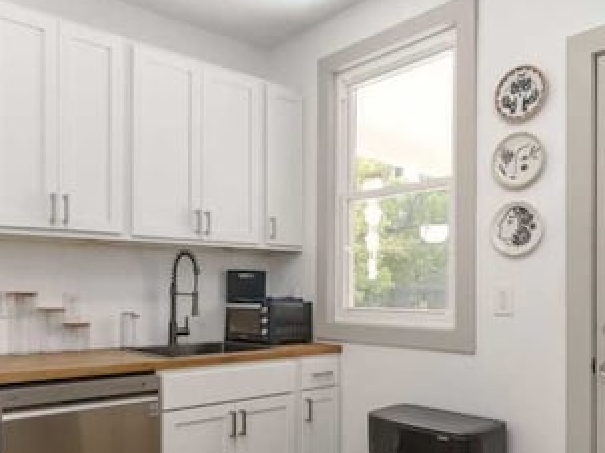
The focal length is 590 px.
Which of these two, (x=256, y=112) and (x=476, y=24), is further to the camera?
(x=256, y=112)

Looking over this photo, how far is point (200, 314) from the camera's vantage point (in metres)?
3.35

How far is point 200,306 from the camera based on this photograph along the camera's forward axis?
335 centimetres

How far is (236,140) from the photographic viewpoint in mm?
3211

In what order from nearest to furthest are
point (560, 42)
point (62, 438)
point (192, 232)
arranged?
1. point (62, 438)
2. point (560, 42)
3. point (192, 232)

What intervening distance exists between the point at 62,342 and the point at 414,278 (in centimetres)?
176

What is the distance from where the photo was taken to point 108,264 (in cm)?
302

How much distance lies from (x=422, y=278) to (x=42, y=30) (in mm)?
2019

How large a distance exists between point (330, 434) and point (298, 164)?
60.3 inches

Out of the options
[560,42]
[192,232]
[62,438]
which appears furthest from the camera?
[192,232]

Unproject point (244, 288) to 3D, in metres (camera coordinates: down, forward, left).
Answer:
(0.36, 3.35, 0.34)

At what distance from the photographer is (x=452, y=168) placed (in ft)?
9.26

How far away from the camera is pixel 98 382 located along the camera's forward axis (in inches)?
86.6

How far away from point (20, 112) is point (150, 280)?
3.52ft

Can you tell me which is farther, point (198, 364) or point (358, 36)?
point (358, 36)

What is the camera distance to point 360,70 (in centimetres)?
332

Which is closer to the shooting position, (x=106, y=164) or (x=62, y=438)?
(x=62, y=438)

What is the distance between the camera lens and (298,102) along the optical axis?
11.6ft

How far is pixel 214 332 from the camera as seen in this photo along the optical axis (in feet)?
11.1

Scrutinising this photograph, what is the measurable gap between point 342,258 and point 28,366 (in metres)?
1.73

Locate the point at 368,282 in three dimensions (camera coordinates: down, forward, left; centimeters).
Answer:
(31, 319, -35)

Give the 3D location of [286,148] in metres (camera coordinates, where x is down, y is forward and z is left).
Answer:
(-0.42, 3.45, 0.10)

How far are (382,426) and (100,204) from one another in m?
1.60
